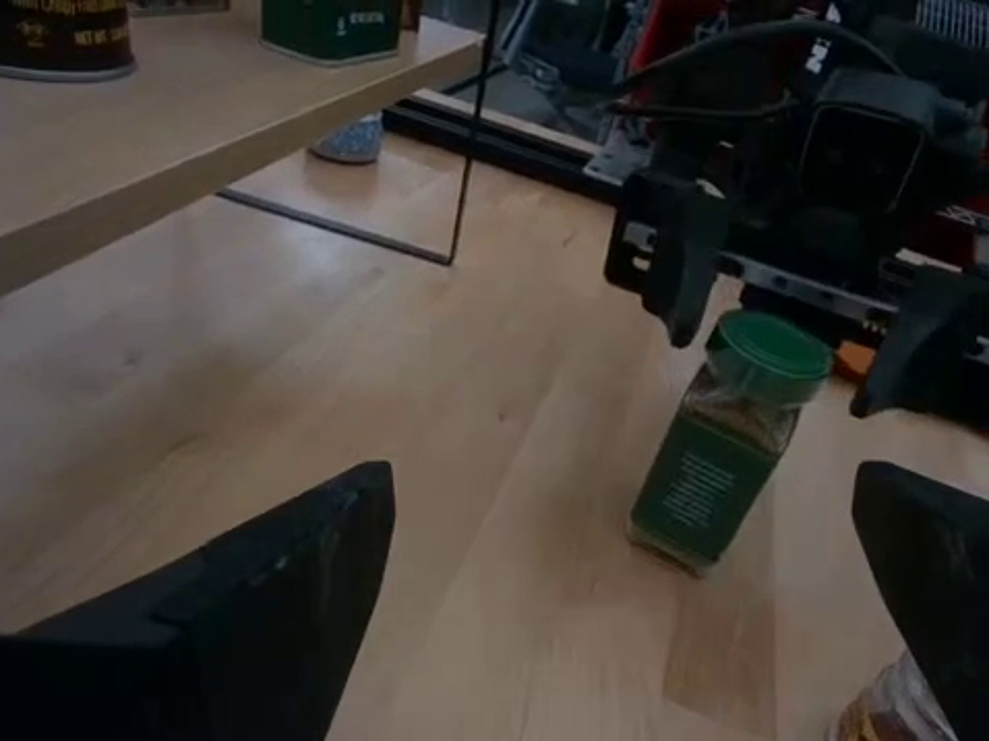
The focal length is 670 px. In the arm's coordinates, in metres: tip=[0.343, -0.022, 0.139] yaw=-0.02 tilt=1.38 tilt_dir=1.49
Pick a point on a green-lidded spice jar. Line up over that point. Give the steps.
Green-lidded spice jar: pixel (762, 373)
Where the gripper would land: below the image
Error right in the image ≈ 0.069 m
Error up in the image ≈ 0.118 m
Image right, in the arm's axes = (cos(yaw), sin(yaw)) = (cos(-0.02), sin(-0.02)) = (1.000, -0.020)
Image up, in the arm's axes = (-sin(yaw), cos(yaw)) = (0.020, 1.000)
Move = error right × image right + error up × image up = 0.069 × (1.000, -0.020) + 0.118 × (0.020, 1.000) = (0.071, 0.117) m
New position = tip + move = (0.343, -0.022) + (0.071, 0.117) = (0.414, 0.095) m
Distance to move = √(0.071² + 0.117²) = 0.137 m
Lined up before moving (within 0.02 m)? 0.137 ≥ 0.02, so no
